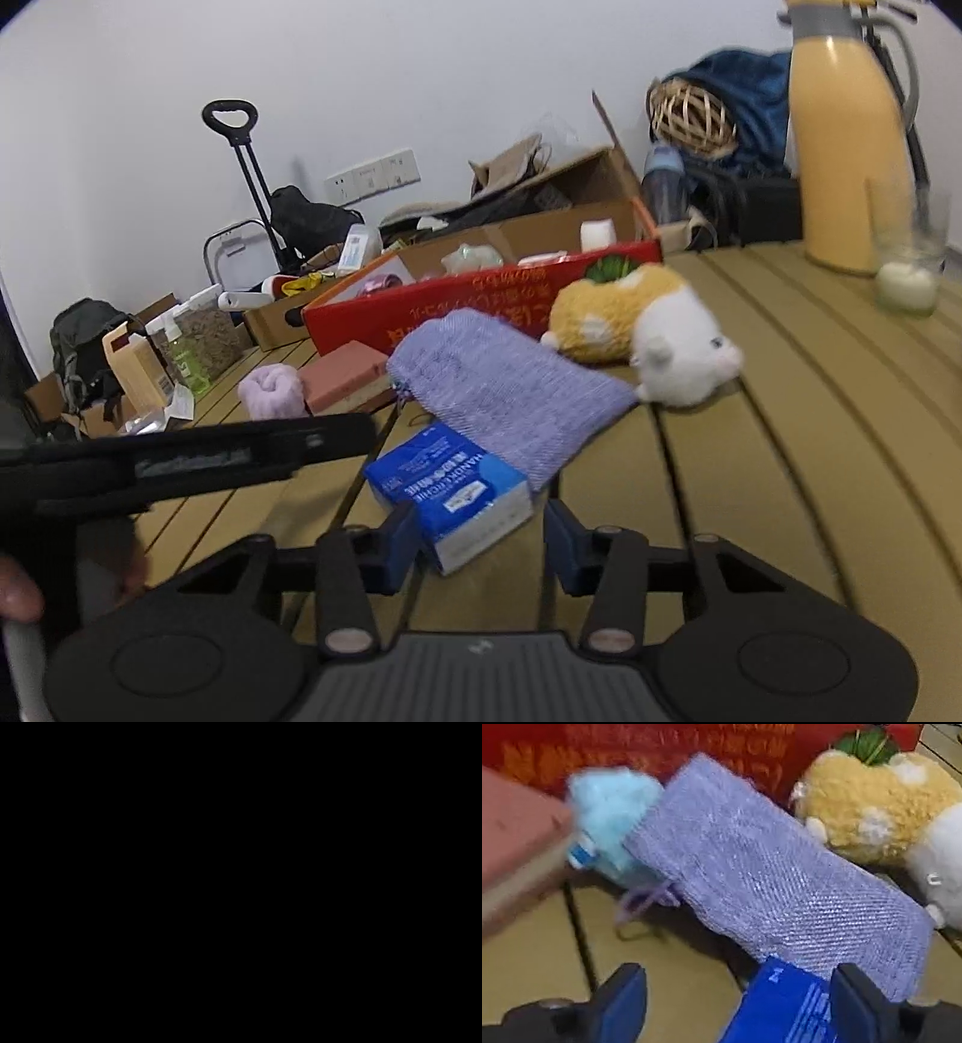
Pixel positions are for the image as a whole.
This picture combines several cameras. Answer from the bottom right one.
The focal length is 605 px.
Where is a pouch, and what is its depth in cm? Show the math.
Position in the image: (774, 876)
Endpoints: (651, 806), (917, 990)
Size in the image = sqrt((917 - 651)^2 + (990 - 806)^2) = 323 px
True size ≈ 12.9 cm
Distance from the camera = focal length * true size / size in the image = 605 * 12.9 / 323 = 24.2 cm
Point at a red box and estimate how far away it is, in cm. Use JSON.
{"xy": [633, 744], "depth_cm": 30.0}
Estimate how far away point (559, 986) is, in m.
0.204
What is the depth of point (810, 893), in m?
0.236
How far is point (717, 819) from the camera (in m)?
0.238
